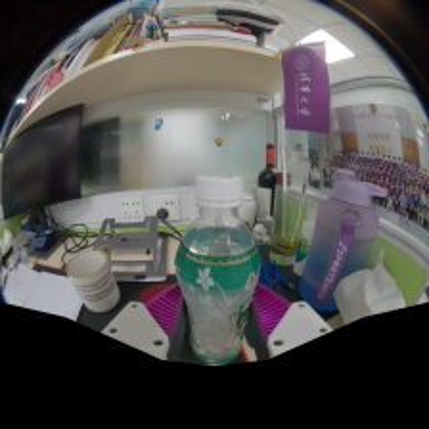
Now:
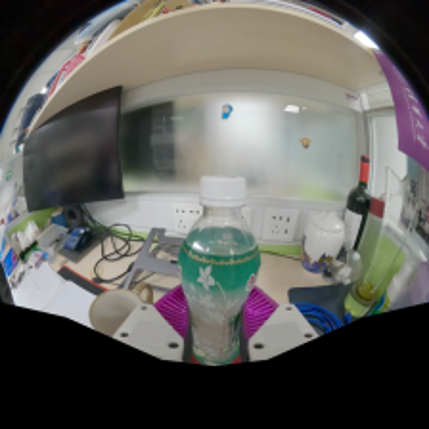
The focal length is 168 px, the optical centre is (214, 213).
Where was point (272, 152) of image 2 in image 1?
[193, 152]
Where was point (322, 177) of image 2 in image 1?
[236, 166]
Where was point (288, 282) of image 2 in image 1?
hidden
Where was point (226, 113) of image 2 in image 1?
[158, 125]
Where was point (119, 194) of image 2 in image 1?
[78, 194]
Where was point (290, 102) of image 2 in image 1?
[210, 112]
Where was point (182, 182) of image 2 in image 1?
[126, 182]
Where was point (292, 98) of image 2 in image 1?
[212, 108]
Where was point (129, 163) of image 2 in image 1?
[84, 171]
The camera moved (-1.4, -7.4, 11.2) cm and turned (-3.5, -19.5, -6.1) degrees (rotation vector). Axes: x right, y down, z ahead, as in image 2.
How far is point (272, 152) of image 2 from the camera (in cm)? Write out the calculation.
Same point in image 1: (193, 152)
Lens distortion: too large to triangulate
Depth by eye ~ 35.7 cm
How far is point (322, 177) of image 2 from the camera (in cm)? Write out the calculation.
Same point in image 1: (236, 166)
Lens distortion: too large to triangulate
Depth by eye ~ 34.9 cm
